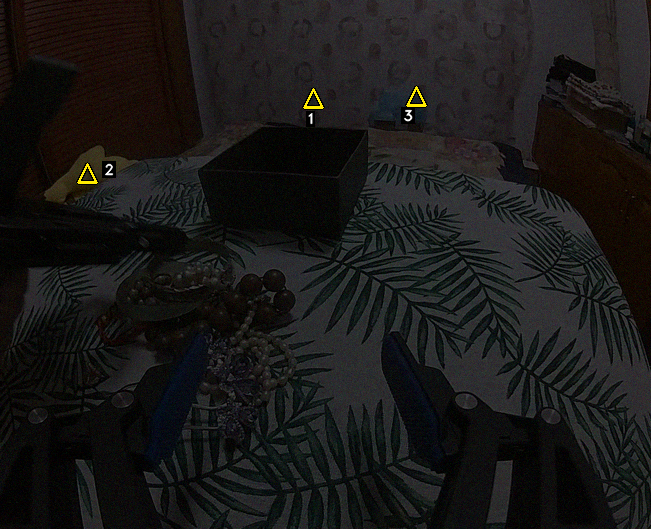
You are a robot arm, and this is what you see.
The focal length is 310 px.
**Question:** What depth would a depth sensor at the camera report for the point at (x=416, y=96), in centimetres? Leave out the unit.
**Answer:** 179.9

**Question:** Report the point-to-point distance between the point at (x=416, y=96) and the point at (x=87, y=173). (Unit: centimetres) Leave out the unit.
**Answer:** 191.4

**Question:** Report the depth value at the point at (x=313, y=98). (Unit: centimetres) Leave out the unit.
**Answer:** 196.5

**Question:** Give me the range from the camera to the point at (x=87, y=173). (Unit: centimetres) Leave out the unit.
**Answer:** 58.4

